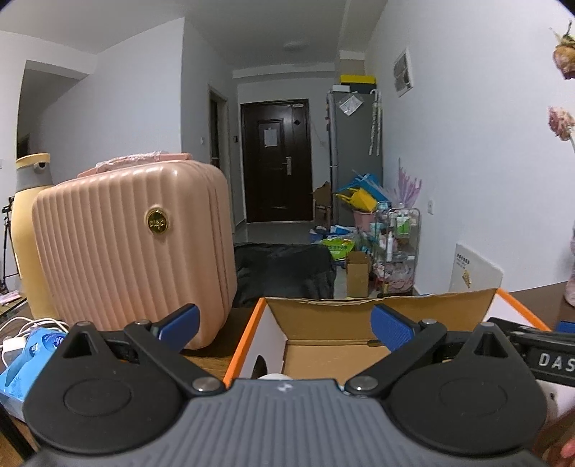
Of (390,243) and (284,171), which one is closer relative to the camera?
(390,243)

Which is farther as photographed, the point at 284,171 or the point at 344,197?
the point at 284,171

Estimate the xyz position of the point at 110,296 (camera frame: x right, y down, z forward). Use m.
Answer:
(-0.227, 0.072, 0.288)

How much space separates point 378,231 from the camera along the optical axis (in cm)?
207.6

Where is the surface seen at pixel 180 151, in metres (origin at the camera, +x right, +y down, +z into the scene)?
(-1.003, -0.848, 2.330)

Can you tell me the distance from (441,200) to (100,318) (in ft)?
5.433

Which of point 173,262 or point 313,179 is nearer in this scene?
point 173,262

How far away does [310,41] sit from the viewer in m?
2.871

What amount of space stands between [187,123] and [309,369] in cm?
272.9

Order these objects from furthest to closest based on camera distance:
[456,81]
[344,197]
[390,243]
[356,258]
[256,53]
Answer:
[256,53], [344,197], [356,258], [390,243], [456,81]

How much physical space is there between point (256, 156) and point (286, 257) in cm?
371.1

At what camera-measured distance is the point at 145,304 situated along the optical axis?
0.287 m

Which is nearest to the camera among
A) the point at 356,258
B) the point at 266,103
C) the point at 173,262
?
the point at 173,262

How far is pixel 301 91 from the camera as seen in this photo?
4.071 metres

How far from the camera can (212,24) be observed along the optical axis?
222.7 centimetres

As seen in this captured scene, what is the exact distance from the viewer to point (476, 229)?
1.036m

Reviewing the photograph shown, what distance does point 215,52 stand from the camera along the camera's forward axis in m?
2.947

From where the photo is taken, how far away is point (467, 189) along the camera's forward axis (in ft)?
3.609

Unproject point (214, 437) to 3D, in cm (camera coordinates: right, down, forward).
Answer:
(-1.4, 3.9, 4.1)

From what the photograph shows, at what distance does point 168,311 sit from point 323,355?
0.642 ft

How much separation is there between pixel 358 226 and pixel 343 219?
10.44 inches

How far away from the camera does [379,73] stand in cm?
231.9

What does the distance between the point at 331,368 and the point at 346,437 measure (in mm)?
271
